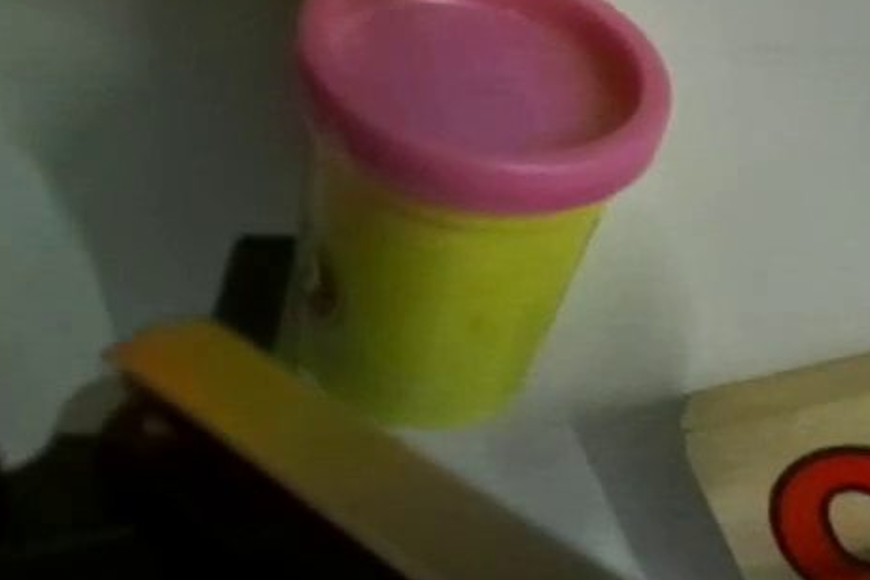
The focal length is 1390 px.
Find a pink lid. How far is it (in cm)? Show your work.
Location: (485, 78)
Opposite edges: (307, 85), (668, 85)
Size in pixels = 668 - 307 = 361 px
Actual size: about 4.9 cm
Depth = focal length * actual size / size in pixels = 1390 * 4.9 / 361 = 18.9 cm
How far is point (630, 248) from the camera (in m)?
0.215
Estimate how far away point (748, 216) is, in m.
0.206
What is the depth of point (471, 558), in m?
0.087
